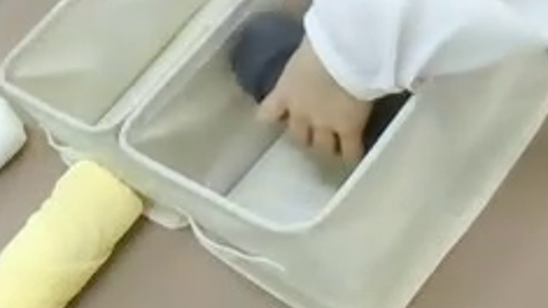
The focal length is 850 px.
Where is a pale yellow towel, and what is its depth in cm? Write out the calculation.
Location: (45, 267)
Edges: (7, 247), (71, 299)
Size in the image = √((71 - 7)² + (299 - 247)²) = 82 px
Real size ≈ 7.3 cm
Distance from the camera = focal length × real size / size in the image = 850 × 7.3 / 82 = 75.7 cm
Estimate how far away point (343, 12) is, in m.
0.523
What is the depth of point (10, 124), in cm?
93.1
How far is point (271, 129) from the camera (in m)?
0.767
